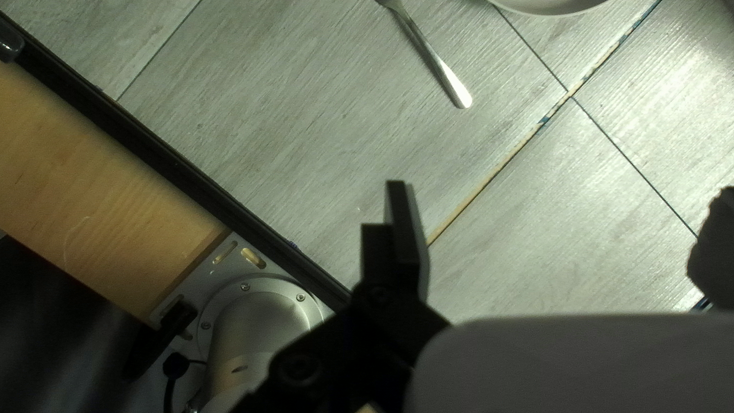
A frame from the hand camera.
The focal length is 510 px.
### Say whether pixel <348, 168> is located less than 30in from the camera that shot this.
Yes

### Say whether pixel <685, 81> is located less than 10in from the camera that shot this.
No

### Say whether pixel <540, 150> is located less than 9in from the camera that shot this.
No

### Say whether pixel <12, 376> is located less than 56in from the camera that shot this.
Yes

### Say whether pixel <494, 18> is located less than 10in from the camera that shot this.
No

